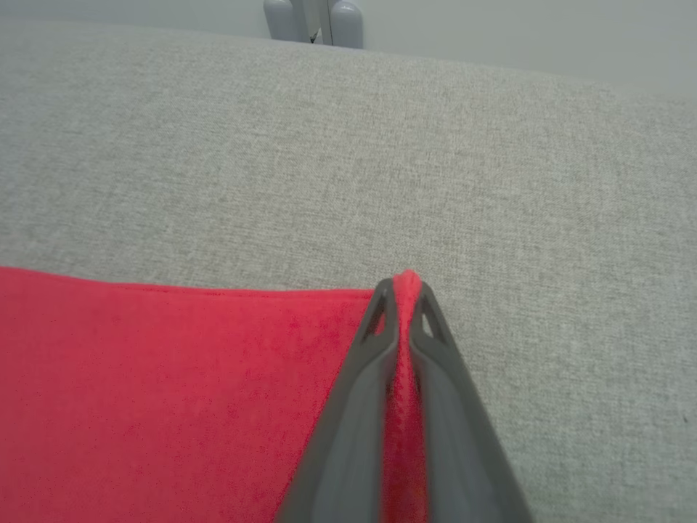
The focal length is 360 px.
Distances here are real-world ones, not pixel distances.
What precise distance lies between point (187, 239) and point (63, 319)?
0.049 m

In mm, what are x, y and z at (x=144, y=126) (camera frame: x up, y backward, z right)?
(66, -182, -98)

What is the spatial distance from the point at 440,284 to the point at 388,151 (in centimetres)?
7.2

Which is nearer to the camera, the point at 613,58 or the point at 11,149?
the point at 11,149

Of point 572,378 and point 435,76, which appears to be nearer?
point 572,378

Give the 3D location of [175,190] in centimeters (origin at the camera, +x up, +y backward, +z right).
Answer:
(3.0, -16.2, -7.4)

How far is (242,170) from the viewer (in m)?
0.166

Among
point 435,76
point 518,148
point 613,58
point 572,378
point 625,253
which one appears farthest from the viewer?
point 613,58

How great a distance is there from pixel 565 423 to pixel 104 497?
0.145 m

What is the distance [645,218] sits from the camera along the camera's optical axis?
5.78 inches

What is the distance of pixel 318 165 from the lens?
16.6cm

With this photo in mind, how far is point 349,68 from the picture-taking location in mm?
205

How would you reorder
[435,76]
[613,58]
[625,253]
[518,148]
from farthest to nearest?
[613,58] → [435,76] → [518,148] → [625,253]

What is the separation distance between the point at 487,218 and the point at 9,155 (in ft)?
0.726

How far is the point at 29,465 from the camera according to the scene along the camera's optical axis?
11.5 cm

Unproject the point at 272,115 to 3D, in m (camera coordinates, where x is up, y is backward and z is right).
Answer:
(0.073, -0.184, -0.038)

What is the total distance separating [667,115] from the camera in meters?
0.182

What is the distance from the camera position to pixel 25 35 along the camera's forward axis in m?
0.235

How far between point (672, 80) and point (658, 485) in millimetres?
550

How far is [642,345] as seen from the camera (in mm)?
122

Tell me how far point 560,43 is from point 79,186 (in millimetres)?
514

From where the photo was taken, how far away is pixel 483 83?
195 mm
